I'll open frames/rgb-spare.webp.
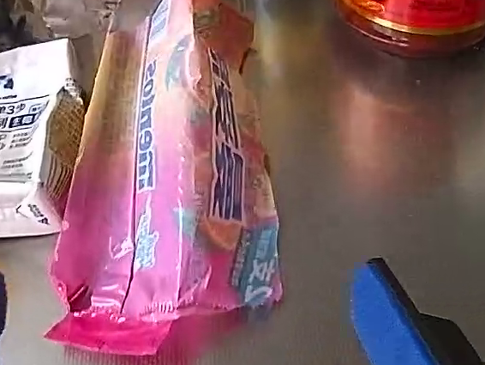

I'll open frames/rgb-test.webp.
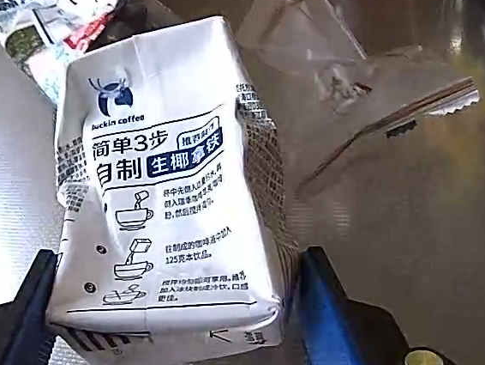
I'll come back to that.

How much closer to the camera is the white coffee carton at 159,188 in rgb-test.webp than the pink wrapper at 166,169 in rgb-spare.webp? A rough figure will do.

60 mm.

